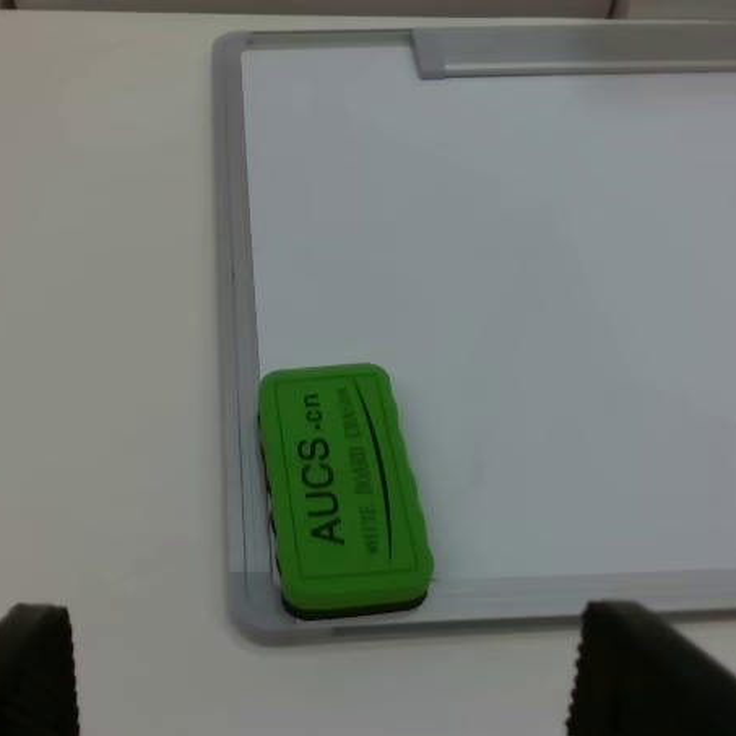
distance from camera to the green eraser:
15.4 inches
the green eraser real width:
2.3 inches
